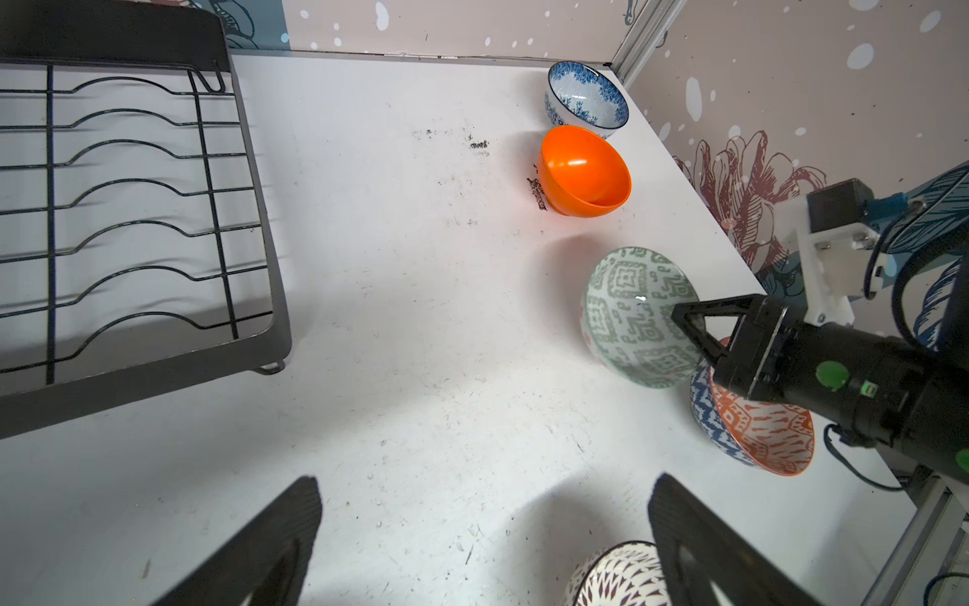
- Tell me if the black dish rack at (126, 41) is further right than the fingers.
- nope
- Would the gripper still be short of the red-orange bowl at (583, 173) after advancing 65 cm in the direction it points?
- nope
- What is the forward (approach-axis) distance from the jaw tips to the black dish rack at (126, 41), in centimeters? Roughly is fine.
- 27 cm
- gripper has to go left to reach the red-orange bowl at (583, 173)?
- nope
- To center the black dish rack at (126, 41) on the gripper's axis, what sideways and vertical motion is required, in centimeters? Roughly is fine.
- 29 cm to the left; 14 cm up
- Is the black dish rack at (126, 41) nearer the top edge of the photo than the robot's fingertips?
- yep
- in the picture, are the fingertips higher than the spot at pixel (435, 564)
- yep
